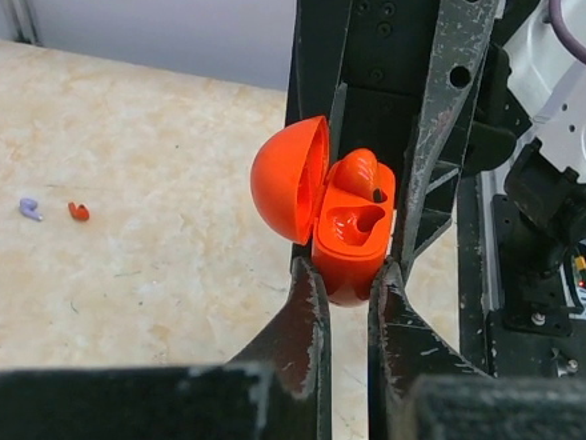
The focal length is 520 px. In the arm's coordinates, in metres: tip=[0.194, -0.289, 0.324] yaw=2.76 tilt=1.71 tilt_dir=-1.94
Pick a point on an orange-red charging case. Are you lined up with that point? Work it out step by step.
Orange-red charging case: pixel (340, 206)
Going straight down, the gripper lands at: (355, 274)
Offset right in the image ~ -0.006 m
Offset up in the image ~ 0.009 m
Image right, in the arm's axes = (cos(yaw), sin(yaw)) = (cos(2.76), sin(2.76)) = (-0.928, 0.372)
Image up, in the arm's axes = (-sin(yaw), cos(yaw)) = (-0.372, -0.928)
Move = offset right * image right + offset up * image up = -0.006 * (-0.928, 0.372) + 0.009 * (-0.372, -0.928) = (0.002, -0.011) m
New position = tip + move = (0.194, -0.289) + (0.002, -0.011) = (0.196, -0.300) m
Length of the move = sqrt(0.002**2 + (-0.011)**2) = 0.011 m
Lined up (within 0.02 m)? 0.011 < 0.02, so yes
